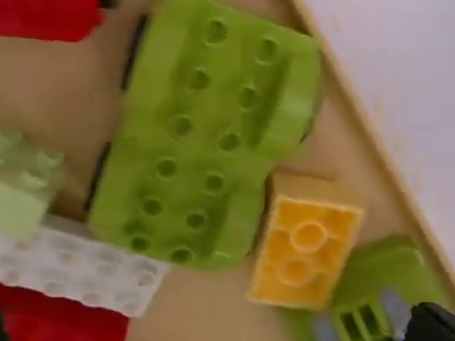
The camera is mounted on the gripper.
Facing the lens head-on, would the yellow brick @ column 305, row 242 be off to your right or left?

left

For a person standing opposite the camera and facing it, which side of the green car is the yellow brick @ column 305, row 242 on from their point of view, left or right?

left

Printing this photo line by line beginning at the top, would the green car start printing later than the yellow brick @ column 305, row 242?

no

